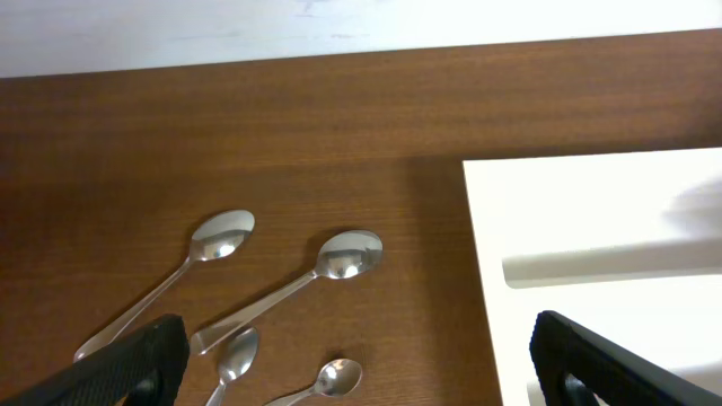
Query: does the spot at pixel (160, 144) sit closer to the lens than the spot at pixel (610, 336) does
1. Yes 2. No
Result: 2. No
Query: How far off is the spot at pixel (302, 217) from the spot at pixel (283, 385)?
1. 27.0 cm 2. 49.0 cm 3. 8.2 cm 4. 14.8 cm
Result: 4. 14.8 cm
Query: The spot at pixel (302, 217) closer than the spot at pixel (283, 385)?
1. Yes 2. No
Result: 2. No
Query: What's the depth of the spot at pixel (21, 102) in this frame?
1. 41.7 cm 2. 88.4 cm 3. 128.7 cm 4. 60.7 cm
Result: 1. 41.7 cm
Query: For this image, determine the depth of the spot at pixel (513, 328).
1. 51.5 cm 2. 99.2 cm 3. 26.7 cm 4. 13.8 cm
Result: 3. 26.7 cm
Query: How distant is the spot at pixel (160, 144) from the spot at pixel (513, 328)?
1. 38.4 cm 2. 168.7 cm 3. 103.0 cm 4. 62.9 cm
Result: 1. 38.4 cm
